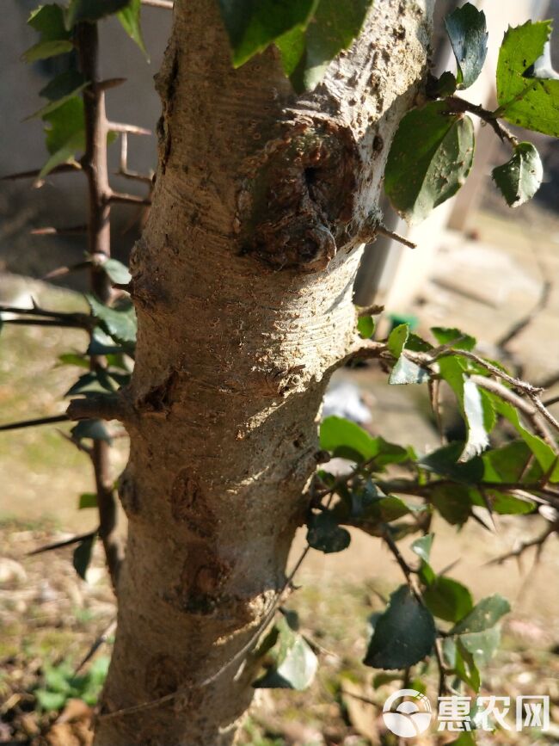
Seen from the camera, the knot on trunk at (300, 195) lies at a depth of 33.8 cm.
The vector from the green leaf at (428, 160) to pixel (447, 179) has a length of 1.5 cm.
From the lens, the green leaf at (428, 160) is about 37.8 cm away.
The camera sees the thin twig at (482, 115) at a depth of 36.7 cm.
Along the camera's viewing axis, pixel (447, 179) is 38.9 cm out.
The vector from the thin twig at (482, 115) to the knot on trunk at (300, 195) has a length of 7.7 cm.
Pixel (351, 90) sits 33.8 cm from the camera.
